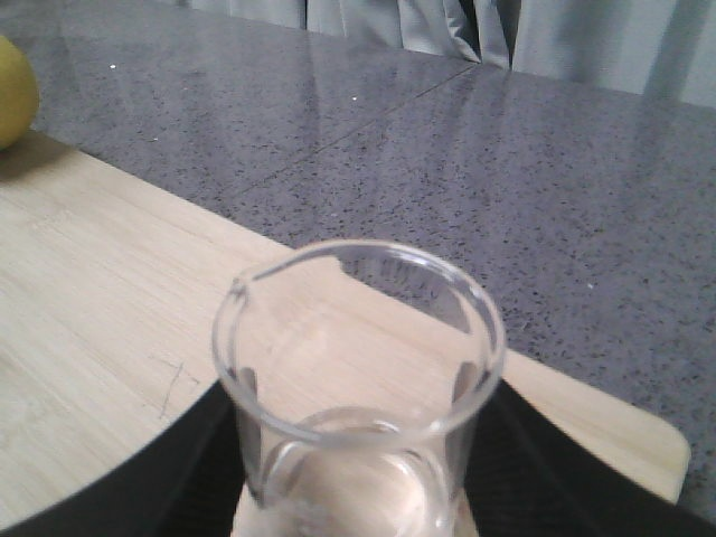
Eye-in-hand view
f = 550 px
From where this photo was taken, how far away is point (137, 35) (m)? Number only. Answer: 0.563
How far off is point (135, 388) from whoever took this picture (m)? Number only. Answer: 0.159
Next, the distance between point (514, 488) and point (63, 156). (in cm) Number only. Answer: 28.2
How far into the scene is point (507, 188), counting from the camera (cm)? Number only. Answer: 29.6
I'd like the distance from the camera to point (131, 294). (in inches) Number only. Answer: 7.6
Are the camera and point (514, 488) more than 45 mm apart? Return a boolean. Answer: True
